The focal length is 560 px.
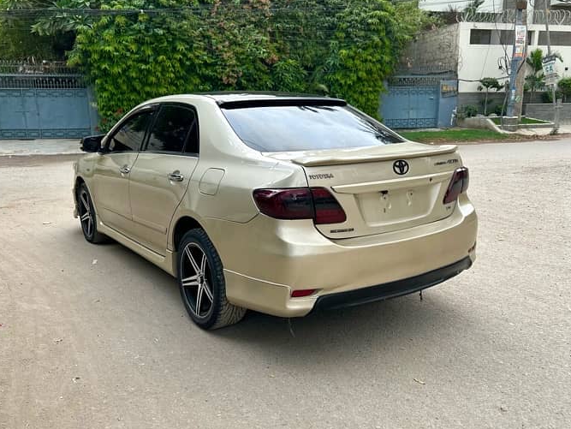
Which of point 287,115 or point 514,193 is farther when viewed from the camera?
point 514,193

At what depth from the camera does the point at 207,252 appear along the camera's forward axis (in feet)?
12.1

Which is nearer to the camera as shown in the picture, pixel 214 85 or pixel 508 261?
pixel 508 261

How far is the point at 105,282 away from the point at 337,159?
8.87 feet

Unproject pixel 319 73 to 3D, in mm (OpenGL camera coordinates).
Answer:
(1263, 5199, -20821)

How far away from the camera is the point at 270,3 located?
19840 millimetres

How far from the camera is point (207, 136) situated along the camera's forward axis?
3.94 metres

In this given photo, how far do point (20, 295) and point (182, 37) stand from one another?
14869 millimetres

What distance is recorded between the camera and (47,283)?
4966mm

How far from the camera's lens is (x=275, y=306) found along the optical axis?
10.6 ft

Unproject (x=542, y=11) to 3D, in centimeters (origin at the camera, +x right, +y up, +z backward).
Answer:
(1151, 908, -2530)

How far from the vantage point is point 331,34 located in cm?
2070

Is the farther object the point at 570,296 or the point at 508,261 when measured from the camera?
the point at 508,261

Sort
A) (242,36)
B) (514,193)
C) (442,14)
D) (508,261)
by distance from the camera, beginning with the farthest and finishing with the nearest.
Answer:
(442,14) > (242,36) > (514,193) > (508,261)

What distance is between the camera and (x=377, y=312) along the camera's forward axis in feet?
13.6

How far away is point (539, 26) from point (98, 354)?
87.6 feet

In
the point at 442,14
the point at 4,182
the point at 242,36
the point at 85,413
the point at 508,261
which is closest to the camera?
the point at 85,413

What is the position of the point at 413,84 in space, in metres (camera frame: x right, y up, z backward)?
(5.28, 5.35, -23.20)

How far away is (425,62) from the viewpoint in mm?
26569

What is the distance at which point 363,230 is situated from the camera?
10.9ft

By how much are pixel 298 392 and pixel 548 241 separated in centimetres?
412

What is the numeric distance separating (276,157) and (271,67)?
17.2 metres

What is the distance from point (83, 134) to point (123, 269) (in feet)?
52.0
